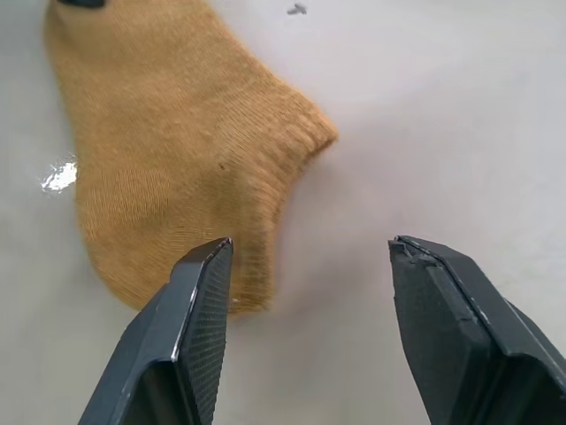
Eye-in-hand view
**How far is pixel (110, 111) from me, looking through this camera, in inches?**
6

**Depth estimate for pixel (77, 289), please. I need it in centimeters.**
12

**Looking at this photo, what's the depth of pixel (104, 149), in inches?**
5

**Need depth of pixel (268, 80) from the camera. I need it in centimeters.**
14

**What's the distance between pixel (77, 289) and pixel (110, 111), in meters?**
0.07

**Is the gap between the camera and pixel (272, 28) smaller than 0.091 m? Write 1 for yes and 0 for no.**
0

